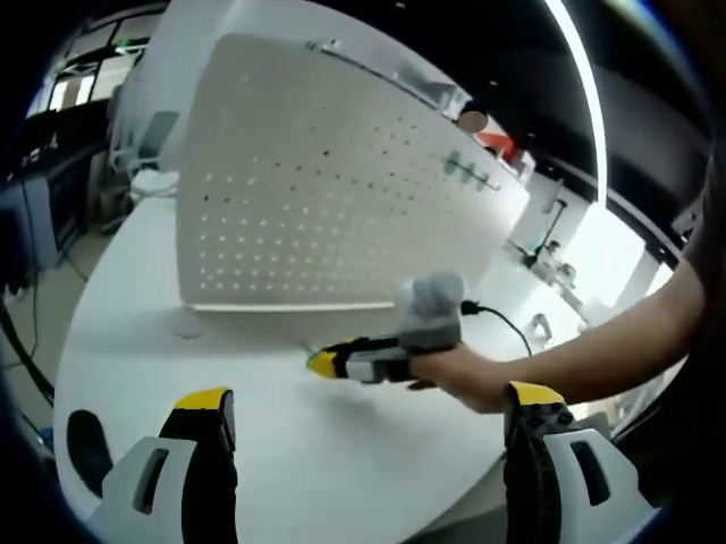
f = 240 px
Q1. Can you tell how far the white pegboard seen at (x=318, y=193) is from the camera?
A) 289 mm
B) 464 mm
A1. A)

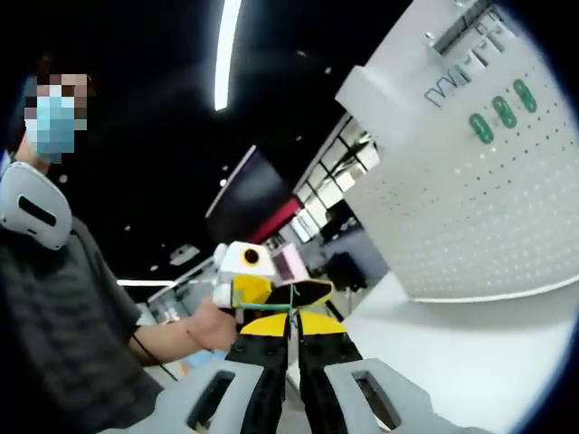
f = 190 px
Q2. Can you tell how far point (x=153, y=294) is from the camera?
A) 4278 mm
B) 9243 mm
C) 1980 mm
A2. A)

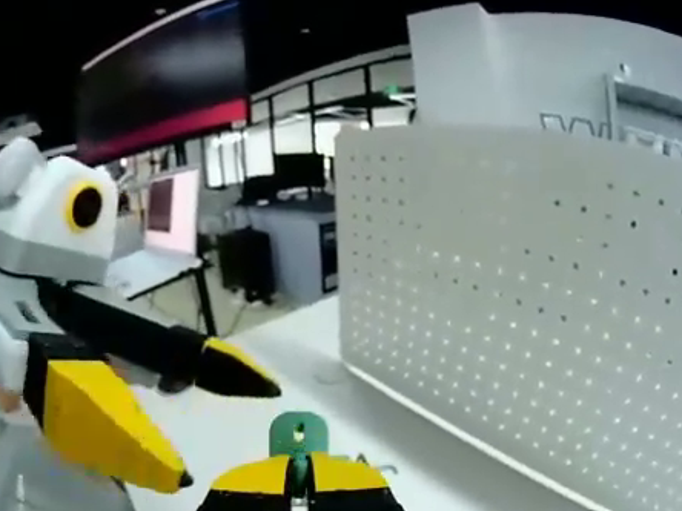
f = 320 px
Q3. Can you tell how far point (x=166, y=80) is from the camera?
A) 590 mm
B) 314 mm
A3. A)

